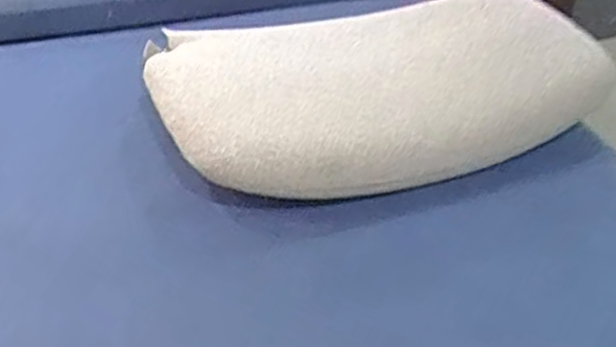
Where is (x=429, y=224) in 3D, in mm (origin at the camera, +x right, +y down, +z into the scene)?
(104, 44, 632)

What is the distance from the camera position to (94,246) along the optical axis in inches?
24.49

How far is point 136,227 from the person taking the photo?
63.2 centimetres

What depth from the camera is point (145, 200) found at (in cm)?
64.6

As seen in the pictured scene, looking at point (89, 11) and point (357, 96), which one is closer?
point (357, 96)

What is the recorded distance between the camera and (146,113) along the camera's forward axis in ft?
2.362

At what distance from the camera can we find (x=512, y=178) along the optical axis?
67.9 cm

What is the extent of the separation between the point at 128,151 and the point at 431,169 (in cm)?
28.0

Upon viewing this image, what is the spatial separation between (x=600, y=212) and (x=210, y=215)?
1.136 feet

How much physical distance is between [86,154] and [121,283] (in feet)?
0.505

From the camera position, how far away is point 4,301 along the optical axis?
57.9cm

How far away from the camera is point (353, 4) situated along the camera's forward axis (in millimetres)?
943

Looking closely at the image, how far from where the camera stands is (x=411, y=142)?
0.625 meters

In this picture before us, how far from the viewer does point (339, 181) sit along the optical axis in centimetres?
60.9

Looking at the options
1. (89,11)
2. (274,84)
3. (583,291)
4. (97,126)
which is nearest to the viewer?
(583,291)

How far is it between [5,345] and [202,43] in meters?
0.335

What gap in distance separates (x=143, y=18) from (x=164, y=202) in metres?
0.311

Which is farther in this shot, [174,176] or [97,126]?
[97,126]

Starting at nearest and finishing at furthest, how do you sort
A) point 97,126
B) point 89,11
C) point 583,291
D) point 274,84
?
point 583,291 < point 274,84 < point 97,126 < point 89,11

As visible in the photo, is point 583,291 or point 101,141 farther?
point 101,141

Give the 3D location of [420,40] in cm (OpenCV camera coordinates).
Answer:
(11.3, -13.4, 73.9)

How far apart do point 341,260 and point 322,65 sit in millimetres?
193

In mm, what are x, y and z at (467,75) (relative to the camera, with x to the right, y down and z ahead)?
(152, -94, 703)
